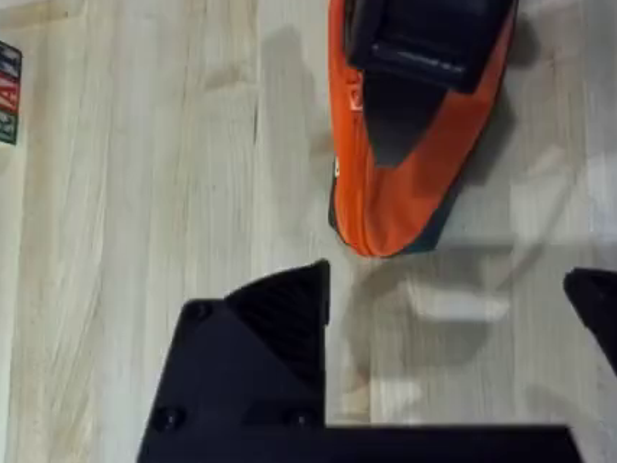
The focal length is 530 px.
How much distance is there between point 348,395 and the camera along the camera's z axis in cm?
35.1

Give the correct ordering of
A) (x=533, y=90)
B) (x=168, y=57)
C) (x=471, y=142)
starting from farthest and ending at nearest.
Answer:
(x=168, y=57), (x=533, y=90), (x=471, y=142)

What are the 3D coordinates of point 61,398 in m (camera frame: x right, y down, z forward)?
(-0.201, 0.137, 0.436)

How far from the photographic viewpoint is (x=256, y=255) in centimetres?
39.0

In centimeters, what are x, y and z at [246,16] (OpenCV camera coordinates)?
(-4.9, -16.9, 42.2)

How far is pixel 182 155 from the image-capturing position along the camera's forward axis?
42.6cm

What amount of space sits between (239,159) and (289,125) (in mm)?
47

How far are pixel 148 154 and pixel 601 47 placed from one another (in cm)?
33.9

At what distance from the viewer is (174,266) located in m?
0.414

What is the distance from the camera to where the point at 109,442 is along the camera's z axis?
0.414 m

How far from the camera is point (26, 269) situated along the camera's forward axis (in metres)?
0.468

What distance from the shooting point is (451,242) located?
1.121ft

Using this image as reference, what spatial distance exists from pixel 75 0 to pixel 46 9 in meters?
0.033

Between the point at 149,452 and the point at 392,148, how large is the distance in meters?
0.122

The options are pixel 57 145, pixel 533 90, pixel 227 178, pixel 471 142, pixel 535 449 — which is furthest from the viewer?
pixel 57 145

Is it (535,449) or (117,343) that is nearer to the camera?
(535,449)

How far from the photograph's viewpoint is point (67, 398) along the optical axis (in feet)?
1.422

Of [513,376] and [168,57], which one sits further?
[168,57]

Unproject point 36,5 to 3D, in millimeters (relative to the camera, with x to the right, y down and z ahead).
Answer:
(-253, -211, 506)

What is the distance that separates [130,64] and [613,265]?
1.309 ft

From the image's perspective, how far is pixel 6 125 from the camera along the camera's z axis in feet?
1.586

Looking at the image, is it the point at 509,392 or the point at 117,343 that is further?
the point at 117,343

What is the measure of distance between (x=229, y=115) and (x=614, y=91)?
269mm
